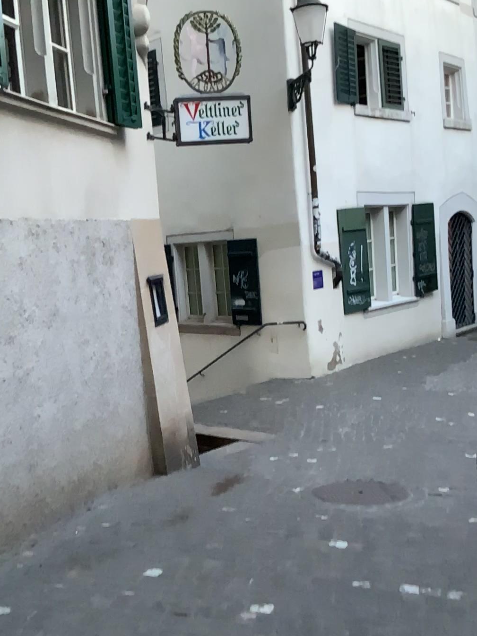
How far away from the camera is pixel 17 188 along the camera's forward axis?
4504 mm

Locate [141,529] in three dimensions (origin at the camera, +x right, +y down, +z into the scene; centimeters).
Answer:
(-60, 130, 465)

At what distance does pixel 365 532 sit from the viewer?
178 inches

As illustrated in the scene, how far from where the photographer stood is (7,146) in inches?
173

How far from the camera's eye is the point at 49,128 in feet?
16.2

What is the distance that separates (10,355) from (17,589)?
1.33 meters

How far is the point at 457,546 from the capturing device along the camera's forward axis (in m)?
4.26

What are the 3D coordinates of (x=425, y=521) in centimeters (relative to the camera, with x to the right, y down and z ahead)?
(115, 125, 470)

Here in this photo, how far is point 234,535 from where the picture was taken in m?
4.49

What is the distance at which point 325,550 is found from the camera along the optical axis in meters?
4.22

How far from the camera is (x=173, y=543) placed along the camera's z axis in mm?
4357

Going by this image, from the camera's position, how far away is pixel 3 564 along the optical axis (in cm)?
402

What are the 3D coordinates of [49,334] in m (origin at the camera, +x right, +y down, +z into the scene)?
(-1.22, 0.10, 4.83)
